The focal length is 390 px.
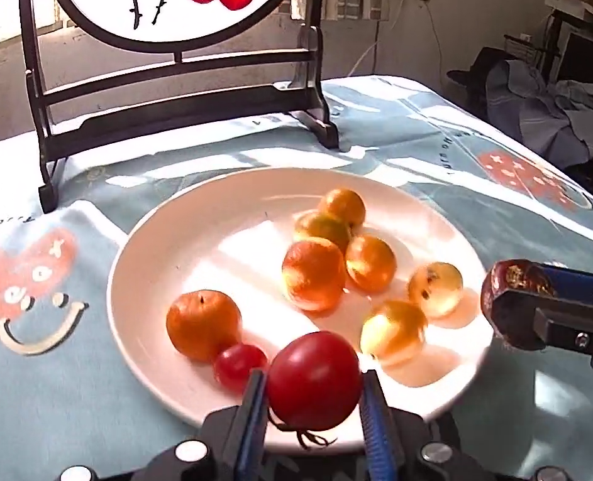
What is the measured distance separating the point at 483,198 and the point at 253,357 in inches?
11.83

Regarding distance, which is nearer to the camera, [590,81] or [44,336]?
[44,336]

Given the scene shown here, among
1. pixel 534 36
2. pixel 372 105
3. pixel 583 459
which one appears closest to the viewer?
pixel 583 459

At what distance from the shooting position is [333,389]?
103 millimetres

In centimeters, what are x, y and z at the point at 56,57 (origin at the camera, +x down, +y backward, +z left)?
(-49.8, -79.0, 62.9)

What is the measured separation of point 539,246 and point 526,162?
21.4 centimetres

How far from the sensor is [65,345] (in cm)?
22.4

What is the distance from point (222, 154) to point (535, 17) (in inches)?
60.51

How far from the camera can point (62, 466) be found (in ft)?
0.519

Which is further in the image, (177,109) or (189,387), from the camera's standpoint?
(177,109)

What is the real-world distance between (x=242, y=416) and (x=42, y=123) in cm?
41.8

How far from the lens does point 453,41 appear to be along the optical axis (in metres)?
1.196

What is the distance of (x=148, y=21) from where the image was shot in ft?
1.207

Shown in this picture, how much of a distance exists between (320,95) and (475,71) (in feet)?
3.041

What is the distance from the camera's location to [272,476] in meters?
0.170

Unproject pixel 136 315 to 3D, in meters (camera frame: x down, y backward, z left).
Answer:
(0.045, -0.224, 0.101)

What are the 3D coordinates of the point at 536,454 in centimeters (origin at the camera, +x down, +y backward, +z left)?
(12.6, -17.3, -14.5)

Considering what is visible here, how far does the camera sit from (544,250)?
310 millimetres

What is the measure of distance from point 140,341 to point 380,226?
21.6cm

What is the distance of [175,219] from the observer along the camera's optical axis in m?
0.299

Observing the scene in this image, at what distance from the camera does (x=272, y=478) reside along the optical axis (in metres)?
0.170

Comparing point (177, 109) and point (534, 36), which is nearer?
point (177, 109)

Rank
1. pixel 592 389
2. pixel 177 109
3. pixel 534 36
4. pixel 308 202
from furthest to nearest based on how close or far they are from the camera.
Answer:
pixel 534 36 > pixel 177 109 > pixel 308 202 > pixel 592 389
